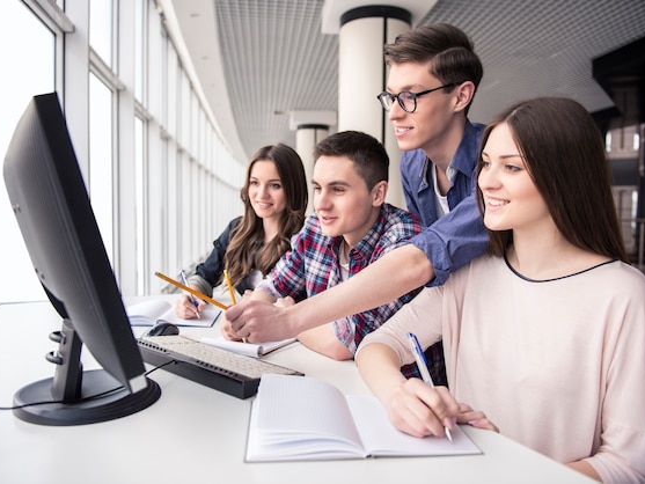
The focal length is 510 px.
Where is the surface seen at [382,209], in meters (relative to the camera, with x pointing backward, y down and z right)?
(-1.74, -0.11, 0.20)

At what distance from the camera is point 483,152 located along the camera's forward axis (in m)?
1.24

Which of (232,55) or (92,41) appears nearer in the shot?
(92,41)

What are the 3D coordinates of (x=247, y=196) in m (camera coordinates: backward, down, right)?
(-2.54, -0.23, -0.37)

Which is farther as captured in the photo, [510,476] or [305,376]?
[305,376]

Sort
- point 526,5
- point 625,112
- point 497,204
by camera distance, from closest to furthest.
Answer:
1. point 497,204
2. point 526,5
3. point 625,112

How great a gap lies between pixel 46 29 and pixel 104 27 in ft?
3.56

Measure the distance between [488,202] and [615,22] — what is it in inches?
232

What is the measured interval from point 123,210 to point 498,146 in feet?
10.7

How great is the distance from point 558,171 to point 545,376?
43cm

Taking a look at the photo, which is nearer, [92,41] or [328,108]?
[92,41]

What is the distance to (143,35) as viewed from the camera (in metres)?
4.60

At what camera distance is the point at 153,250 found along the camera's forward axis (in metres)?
4.95

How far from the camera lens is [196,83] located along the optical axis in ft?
29.1

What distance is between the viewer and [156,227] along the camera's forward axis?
5.08 meters

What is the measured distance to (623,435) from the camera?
0.96 metres

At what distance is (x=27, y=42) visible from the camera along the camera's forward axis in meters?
2.30

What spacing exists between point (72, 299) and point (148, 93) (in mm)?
4415

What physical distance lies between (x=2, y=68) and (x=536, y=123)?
2022 millimetres

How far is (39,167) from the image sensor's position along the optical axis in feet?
2.06

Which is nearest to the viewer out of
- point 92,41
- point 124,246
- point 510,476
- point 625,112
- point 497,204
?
point 510,476

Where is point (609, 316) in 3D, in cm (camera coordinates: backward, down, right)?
(-104, 15, 57)

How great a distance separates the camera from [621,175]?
1502 cm
